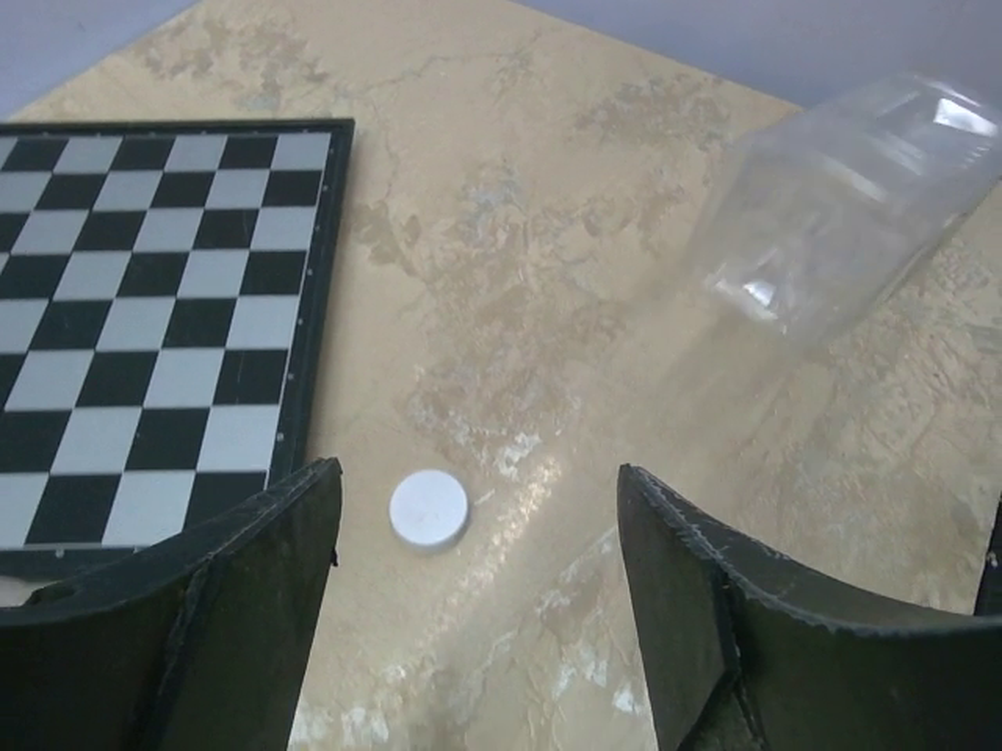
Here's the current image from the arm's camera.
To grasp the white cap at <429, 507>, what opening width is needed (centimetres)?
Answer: About 3.8 cm across.
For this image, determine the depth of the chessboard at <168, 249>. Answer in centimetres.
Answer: I'd say 36.5 cm.
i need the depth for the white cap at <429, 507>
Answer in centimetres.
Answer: Maybe 29.7 cm.
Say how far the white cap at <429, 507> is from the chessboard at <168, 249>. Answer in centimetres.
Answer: It comes to 22.9 cm.
